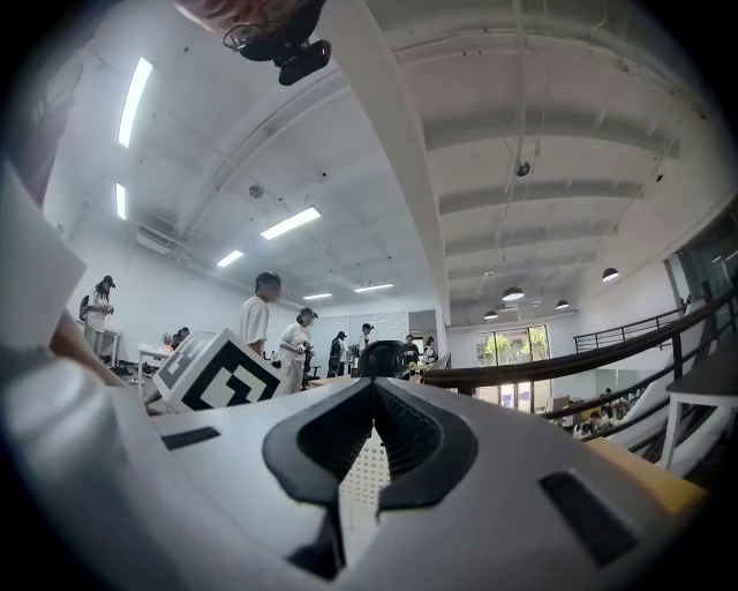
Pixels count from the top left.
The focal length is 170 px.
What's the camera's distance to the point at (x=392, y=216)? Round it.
around 368 centimetres
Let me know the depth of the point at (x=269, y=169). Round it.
around 233 centimetres
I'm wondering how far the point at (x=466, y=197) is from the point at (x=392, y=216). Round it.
around 165 centimetres
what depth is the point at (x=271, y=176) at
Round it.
around 247 centimetres
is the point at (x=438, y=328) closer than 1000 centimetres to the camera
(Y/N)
Y
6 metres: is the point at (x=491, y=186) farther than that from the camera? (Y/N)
N
